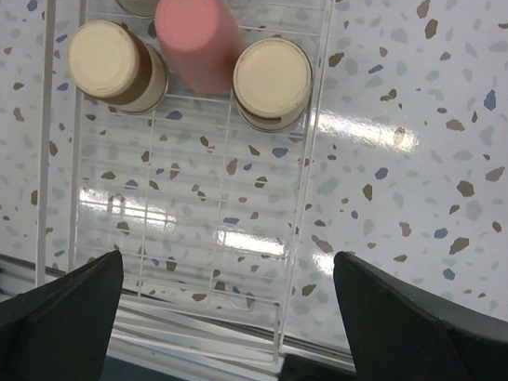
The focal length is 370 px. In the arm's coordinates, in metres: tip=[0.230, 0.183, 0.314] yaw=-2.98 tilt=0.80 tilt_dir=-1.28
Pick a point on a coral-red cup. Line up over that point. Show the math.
Coral-red cup: at (201, 42)
Where the gripper would land: (263, 210)
Gap right in the picture ≈ -0.041 m
Gap up in the picture ≈ 0.141 m
Picture right, in the arm's axes = (cos(yaw), sin(yaw)) = (cos(-2.98), sin(-2.98)) = (-0.987, -0.161)
Picture up, in the arm's axes = (-sin(yaw), cos(yaw)) = (0.161, -0.987)
Move = gap right × picture right + gap up × picture up = -0.041 × (-0.987, -0.161) + 0.141 × (0.161, -0.987) = (0.063, -0.133) m
New position = tip + move = (0.230, 0.183) + (0.063, -0.133) = (0.293, 0.050) m
Length of the move = √(0.063² + (-0.133)²) = 0.147 m
Lined up to begin with (within 0.02 m)? 0.147 ≥ 0.02, so no
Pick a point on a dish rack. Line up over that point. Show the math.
Dish rack: at (195, 193)
Where the gripper would land: (263, 210)
Gap right in the picture ≈ -0.083 m
Gap up in the picture ≈ 0.020 m
Picture right, in the arm's axes = (cos(yaw), sin(yaw)) = (cos(-2.98), sin(-2.98)) = (-0.987, -0.161)
Picture up, in the arm's axes = (-sin(yaw), cos(yaw)) = (0.161, -0.987)
Move = gap right × picture right + gap up × picture up = -0.083 × (-0.987, -0.161) + 0.020 × (0.161, -0.987) = (0.085, -0.006) m
New position = tip + move = (0.230, 0.183) + (0.085, -0.006) = (0.315, 0.177) m
Length of the move = √(0.085² + (-0.006)²) = 0.085 m
Lined up to begin with (within 0.02 m)? 0.085 ≥ 0.02, so no
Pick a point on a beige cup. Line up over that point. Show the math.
Beige cup: at (274, 70)
Where the gripper would land: (263, 210)
Gap right in the picture ≈ 0.015 m
Gap up in the picture ≈ 0.125 m
Picture right, in the arm's axes = (cos(yaw), sin(yaw)) = (cos(-2.98), sin(-2.98)) = (-0.987, -0.161)
Picture up, in the arm's axes = (-sin(yaw), cos(yaw)) = (0.161, -0.987)
Move = gap right × picture right + gap up × picture up = 0.015 × (-0.987, -0.161) + 0.125 × (0.161, -0.987) = (0.005, -0.126) m
New position = tip + move = (0.230, 0.183) + (0.005, -0.126) = (0.235, 0.057) m
Length of the move = √(0.005² + (-0.126)²) = 0.126 m
Lined up to begin with (within 0.02 m)? 0.126 ≥ 0.02, so no
